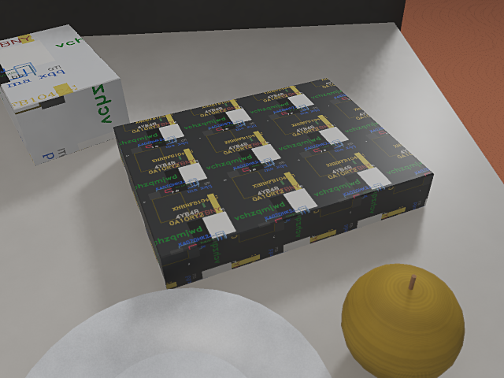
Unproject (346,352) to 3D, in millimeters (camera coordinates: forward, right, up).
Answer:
(316, 60, -103)

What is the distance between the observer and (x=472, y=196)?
0.42 m

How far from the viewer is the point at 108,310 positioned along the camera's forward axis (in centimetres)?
32.6

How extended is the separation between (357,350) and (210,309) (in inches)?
3.92

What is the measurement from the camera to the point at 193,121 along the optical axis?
1.509 ft

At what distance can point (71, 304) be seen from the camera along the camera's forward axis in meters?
0.35

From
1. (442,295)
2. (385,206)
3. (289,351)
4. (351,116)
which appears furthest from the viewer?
(351,116)

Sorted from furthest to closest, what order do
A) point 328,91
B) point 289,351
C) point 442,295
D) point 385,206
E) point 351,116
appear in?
point 328,91
point 351,116
point 385,206
point 289,351
point 442,295

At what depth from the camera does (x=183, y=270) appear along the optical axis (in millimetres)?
350

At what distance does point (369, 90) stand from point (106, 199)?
1.035 feet

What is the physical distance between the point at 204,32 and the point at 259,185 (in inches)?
15.21

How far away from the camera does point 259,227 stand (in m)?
0.35

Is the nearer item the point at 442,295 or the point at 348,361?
the point at 442,295

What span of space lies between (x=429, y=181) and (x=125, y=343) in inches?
10.15

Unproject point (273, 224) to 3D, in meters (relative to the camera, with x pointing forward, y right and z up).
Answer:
(0.357, 0.015, -0.026)

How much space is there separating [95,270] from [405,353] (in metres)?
0.23

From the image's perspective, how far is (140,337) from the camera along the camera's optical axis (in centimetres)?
31.8

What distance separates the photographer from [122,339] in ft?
1.03

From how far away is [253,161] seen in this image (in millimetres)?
412

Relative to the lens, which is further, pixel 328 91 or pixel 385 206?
pixel 328 91

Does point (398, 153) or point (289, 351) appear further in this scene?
point (398, 153)

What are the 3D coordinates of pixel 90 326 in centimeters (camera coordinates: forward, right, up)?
(31.8, -10.3, -8.7)

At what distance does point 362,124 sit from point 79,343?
11.54 inches
